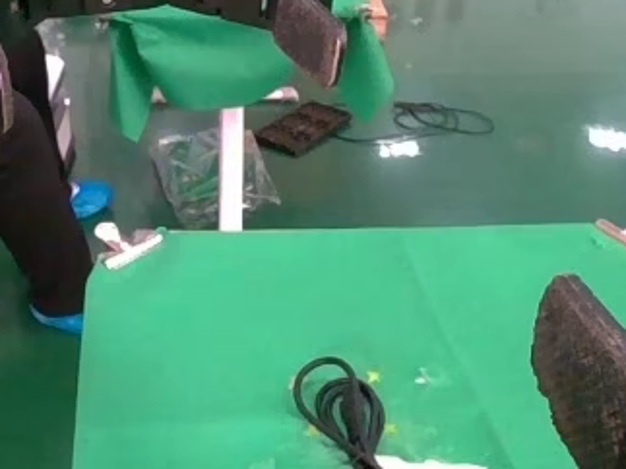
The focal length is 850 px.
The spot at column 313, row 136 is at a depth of 287 centimetres.
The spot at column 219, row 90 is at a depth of 163 centimetres.
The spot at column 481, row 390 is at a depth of 74 centimetres.
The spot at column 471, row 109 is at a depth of 302 centimetres.
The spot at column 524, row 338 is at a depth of 80 centimetres.
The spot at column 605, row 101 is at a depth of 310 centimetres.
